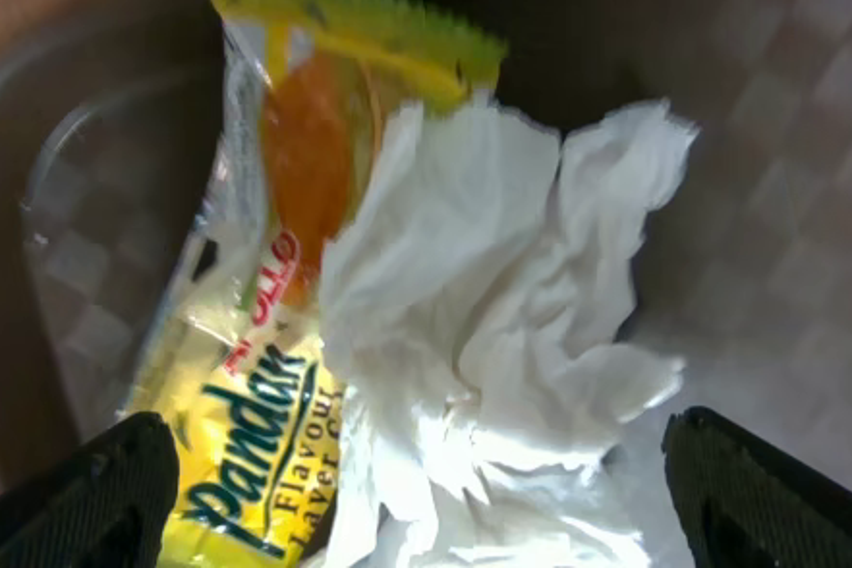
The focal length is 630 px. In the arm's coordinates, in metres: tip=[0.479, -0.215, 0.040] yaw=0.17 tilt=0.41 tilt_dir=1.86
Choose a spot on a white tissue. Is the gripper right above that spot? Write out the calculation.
White tissue: at (478, 298)
Spot straight below the gripper: (415, 408)
Gap right in the picture ~ 0.010 m
Gap up in the picture ~ 0.020 m
Picture right, in the arm's axes = (cos(yaw), sin(yaw)) = (cos(0.17), sin(0.17)) = (0.986, 0.169)
Picture up, in the arm's axes = (-sin(yaw), cos(yaw)) = (-0.169, 0.986)
Move = gap right * picture right + gap up * picture up = 0.010 * (0.986, 0.169) + 0.020 * (-0.169, 0.986) = (0.006, 0.021) m
Goal = tip + move = (0.479, -0.215) + (0.006, 0.021) = (0.485, -0.194) m
Length of the move = sqrt(0.006**2 + 0.021**2) = 0.022 m
Lined up (within 0.02 m)? 0.022 >= 0.02, so no
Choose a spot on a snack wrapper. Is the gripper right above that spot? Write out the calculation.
Snack wrapper: at (344, 53)
Spot straight below the gripper: (415, 408)
Gap right in the picture ~ -0.014 m
Gap up in the picture ~ 0.063 m
Picture right, in the arm's axes = (cos(yaw), sin(yaw)) = (cos(0.17), sin(0.17)) = (0.986, 0.169)
Picture up, in the arm's axes = (-sin(yaw), cos(yaw)) = (-0.169, 0.986)
Move = gap right * picture right + gap up * picture up = -0.014 * (0.986, 0.169) + 0.063 * (-0.169, 0.986) = (-0.024, 0.060) m
Goal = tip + move = (0.479, -0.215) + (-0.024, 0.060) = (0.455, -0.155) m
Length of the move = sqrt((-0.024)**2 + 0.060**2) = 0.065 m
Lined up (within 0.02 m)? 0.065 >= 0.02, so no
